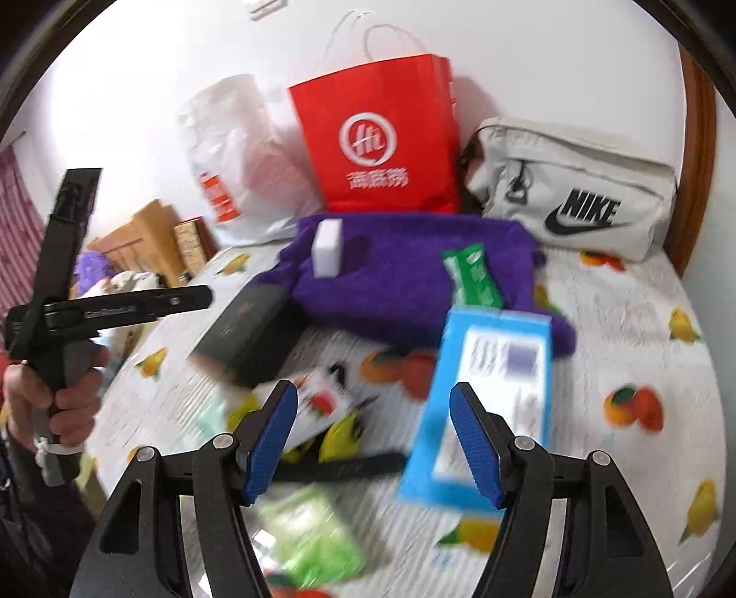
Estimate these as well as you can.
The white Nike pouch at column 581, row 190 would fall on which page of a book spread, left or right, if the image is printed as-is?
right
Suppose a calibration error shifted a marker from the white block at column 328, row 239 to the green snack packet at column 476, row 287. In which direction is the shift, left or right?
right
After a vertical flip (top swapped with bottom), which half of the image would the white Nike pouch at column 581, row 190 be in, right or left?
right
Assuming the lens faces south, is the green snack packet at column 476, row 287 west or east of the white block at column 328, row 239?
west
